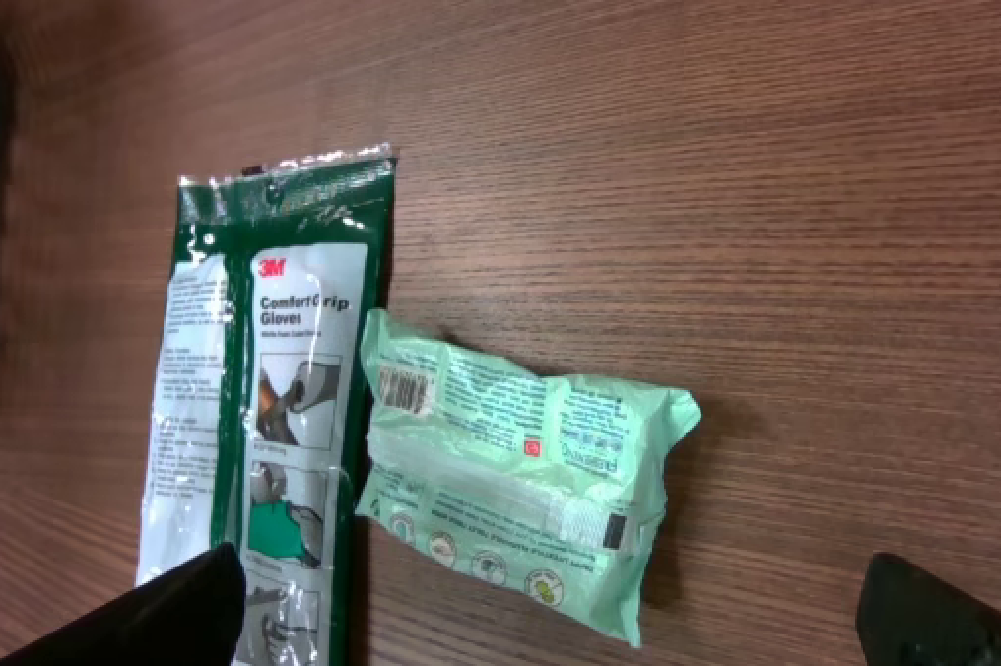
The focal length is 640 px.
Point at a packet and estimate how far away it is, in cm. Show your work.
Location: (515, 477)
Opposite edges: (477, 577), (531, 376)
Apparent size = sqrt((531 - 477)**2 + (577 - 376)**2) = 208 px
Real size ~ 6.6 cm
Depth = focal length * real size / apparent size = 640 * 6.6 / 208 = 20.3 cm
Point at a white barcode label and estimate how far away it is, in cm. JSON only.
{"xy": [406, 393], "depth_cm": 22.7}
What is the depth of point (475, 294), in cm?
24.7
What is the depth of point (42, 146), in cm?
41.0
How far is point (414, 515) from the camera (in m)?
0.218
